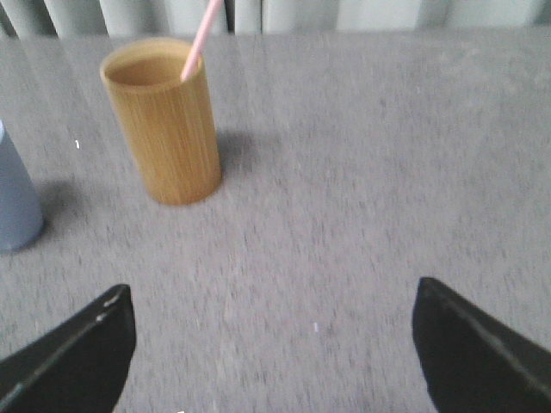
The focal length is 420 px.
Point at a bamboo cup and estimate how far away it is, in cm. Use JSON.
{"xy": [164, 112], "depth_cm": 33.4}
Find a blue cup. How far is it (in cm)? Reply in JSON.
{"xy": [21, 219], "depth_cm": 36.6}
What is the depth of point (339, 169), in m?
0.443
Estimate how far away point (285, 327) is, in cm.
32.1
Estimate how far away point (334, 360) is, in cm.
30.2
